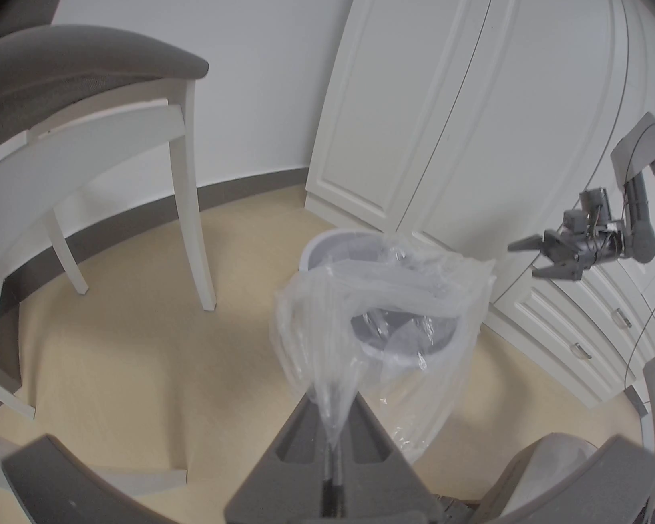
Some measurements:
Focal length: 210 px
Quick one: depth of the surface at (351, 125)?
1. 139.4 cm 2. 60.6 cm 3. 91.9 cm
2
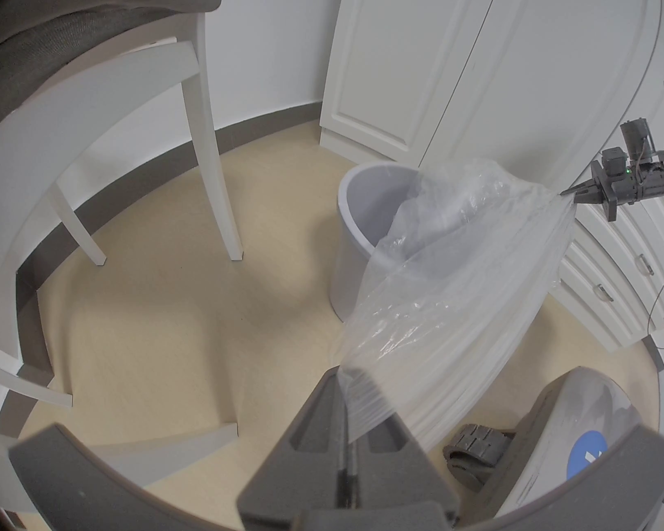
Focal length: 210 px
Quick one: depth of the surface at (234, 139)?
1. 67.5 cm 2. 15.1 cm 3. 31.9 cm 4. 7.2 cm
1
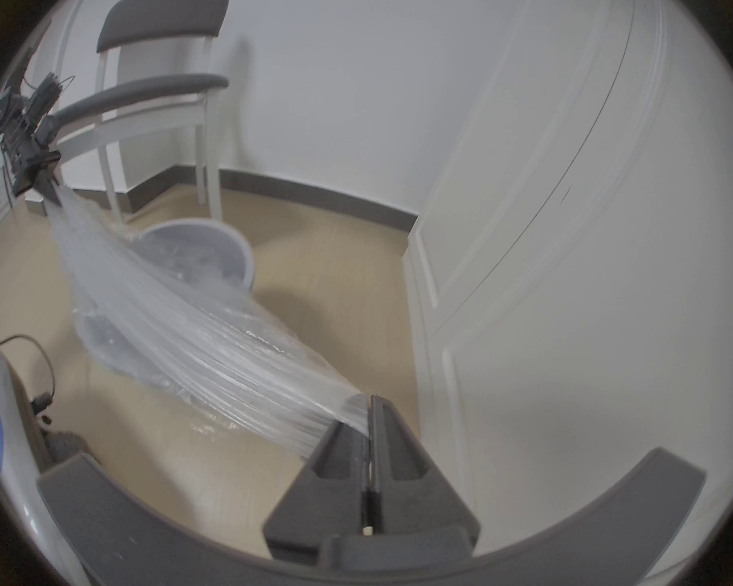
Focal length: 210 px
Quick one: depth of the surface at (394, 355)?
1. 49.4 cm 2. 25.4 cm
1
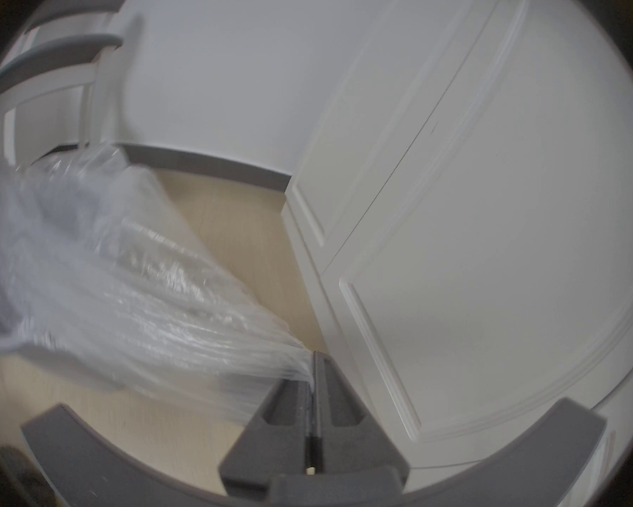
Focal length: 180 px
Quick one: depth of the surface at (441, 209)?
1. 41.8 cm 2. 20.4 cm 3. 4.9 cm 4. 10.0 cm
2
